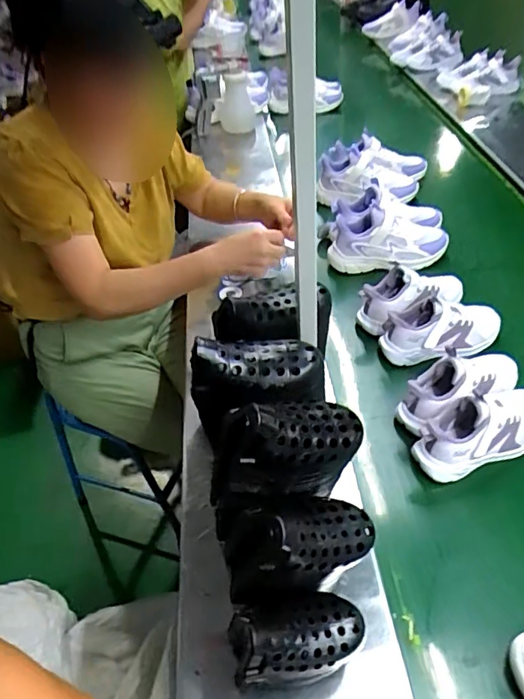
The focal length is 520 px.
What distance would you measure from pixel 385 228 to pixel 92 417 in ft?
2.383

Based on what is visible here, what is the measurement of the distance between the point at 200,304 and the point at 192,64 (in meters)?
0.756

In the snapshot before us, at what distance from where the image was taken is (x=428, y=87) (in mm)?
1712

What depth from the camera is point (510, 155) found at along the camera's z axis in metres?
1.293

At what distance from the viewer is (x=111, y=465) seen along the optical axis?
1700 millimetres

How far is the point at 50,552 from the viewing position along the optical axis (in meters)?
1.528

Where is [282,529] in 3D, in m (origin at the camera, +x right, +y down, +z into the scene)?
(0.018, 0.157, 0.455)

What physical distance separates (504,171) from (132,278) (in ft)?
3.178

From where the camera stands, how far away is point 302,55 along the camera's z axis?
405 millimetres

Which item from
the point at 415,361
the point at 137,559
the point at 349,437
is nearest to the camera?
the point at 349,437

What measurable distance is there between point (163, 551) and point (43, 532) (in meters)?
0.389

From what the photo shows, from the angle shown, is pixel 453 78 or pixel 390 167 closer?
pixel 390 167

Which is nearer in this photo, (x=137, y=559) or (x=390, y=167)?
(x=390, y=167)

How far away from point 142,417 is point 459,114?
1241mm

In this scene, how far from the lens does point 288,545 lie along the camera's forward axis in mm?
457

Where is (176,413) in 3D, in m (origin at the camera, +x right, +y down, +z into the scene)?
(-0.175, 0.131, 1.067)

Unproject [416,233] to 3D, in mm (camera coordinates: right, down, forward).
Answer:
(312, -234, 1056)

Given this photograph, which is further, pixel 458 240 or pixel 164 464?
pixel 164 464

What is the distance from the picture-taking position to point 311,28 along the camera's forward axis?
0.408 meters

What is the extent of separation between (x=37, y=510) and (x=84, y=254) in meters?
1.051

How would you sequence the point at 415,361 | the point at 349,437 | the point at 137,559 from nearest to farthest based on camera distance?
the point at 349,437
the point at 415,361
the point at 137,559

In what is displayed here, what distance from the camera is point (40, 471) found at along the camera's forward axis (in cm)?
162.9

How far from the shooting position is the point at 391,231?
103.0cm
